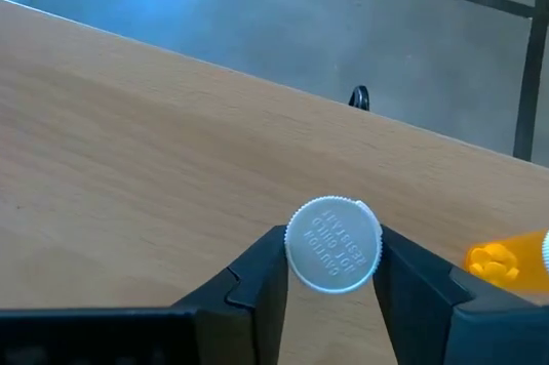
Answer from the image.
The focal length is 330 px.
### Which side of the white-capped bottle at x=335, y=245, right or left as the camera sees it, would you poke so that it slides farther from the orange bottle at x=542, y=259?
right

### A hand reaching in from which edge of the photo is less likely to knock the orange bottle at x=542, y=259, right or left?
left

